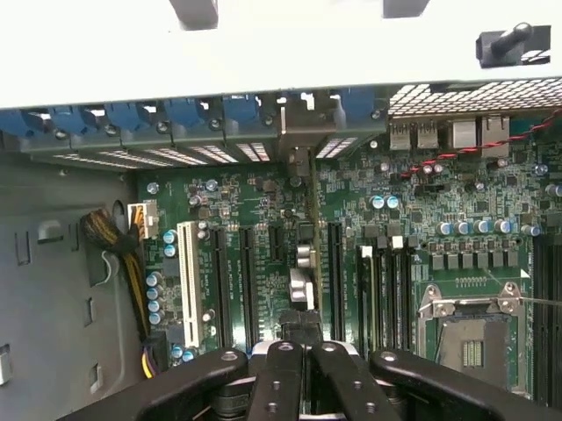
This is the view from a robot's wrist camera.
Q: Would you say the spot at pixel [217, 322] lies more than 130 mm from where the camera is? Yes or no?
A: yes
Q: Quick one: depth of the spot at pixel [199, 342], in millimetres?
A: About 237 mm.
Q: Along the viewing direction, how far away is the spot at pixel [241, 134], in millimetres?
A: Somewhere near 133 mm.
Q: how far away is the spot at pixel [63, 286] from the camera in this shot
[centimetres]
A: Close to 16.9 cm.
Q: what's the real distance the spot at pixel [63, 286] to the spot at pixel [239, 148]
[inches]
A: I'd say 4.3 in.
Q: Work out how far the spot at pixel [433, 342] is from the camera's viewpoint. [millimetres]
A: 245 mm from the camera.
